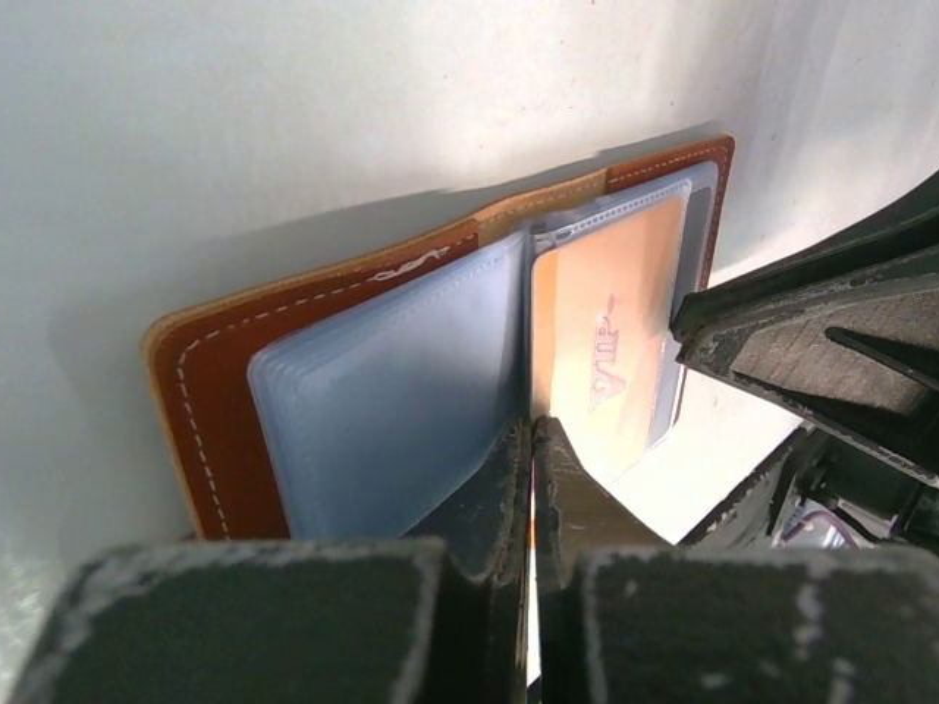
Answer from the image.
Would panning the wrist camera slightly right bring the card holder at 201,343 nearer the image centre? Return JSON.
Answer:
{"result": "no"}
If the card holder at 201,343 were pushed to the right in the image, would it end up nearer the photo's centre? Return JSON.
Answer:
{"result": "yes"}
